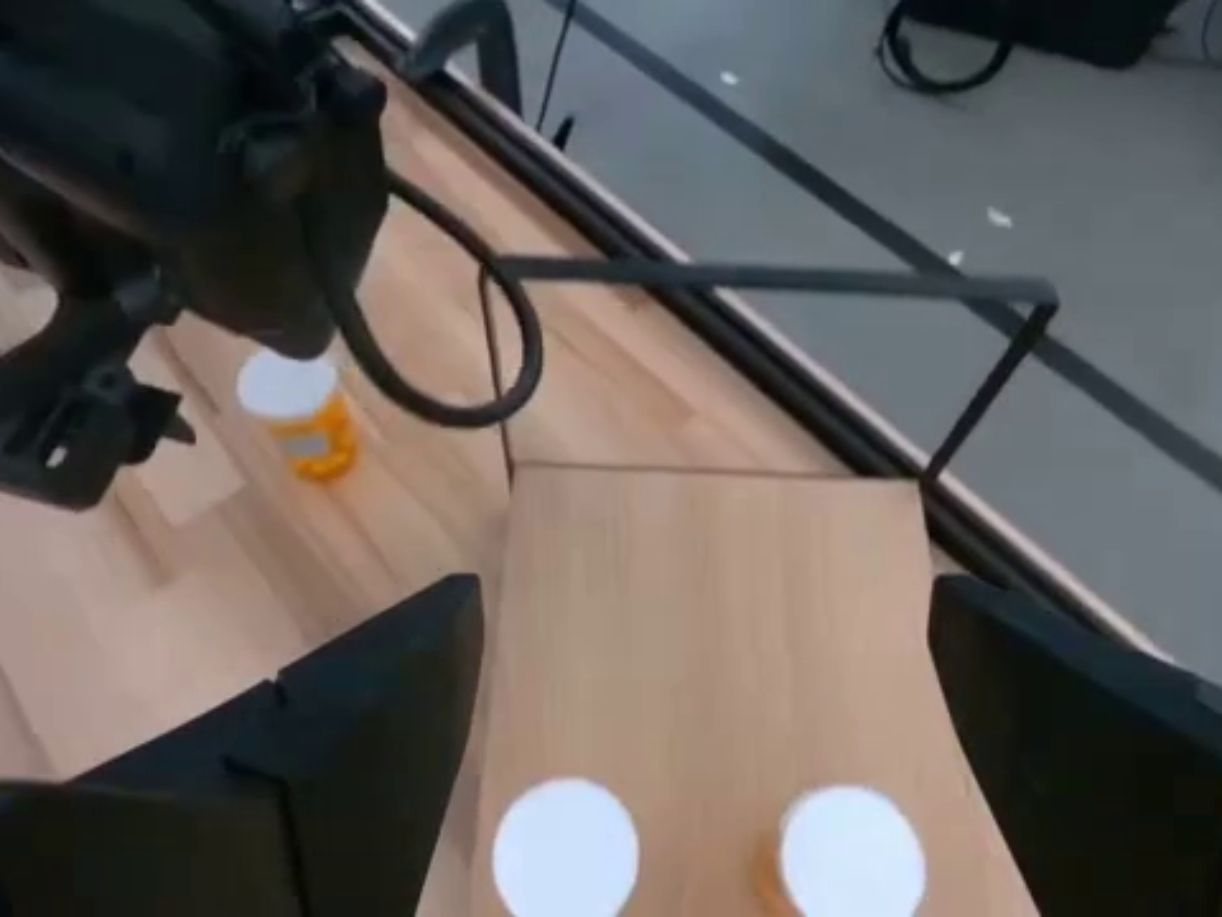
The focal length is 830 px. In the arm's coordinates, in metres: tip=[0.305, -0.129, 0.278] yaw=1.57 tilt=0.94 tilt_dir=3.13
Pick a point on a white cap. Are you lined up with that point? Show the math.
White cap: pixel (568, 839)
Going straight down, the gripper lands at: (653, 858)
Gap right in the picture ≈ -0.028 m
Gap up in the picture ≈ -0.005 m (measured in the arm's xy plane; from this camera angle, the point appears above the landing spot)
Picture right, in the arm's axes = (cos(yaw), sin(yaw)) = (cos(1.57), sin(1.57)) = (0.001, 1.000)
Picture up, in the arm's axes = (-sin(yaw), cos(yaw)) = (-1.000, 0.001)
Move = gap right * picture right + gap up * picture up = -0.028 * (0.001, 1.000) + (-0.005) * (-1.000, 0.001) = (0.005, -0.028) m
Goal = tip + move = (0.305, -0.129) + (0.005, -0.028) = (0.310, -0.157) m
Distance to move = sqrt(0.005^2 + (-0.028)^2) = 0.028 m
Lined up (within 0.02 m)? 0.028 >= 0.02, so no
